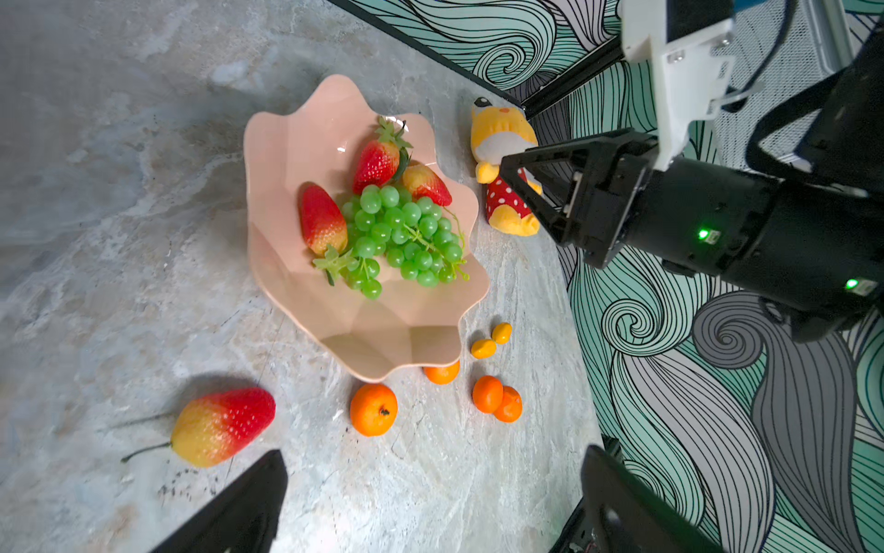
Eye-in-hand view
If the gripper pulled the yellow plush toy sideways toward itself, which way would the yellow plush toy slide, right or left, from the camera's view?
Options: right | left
left
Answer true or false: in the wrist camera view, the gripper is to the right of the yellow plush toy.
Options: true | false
false
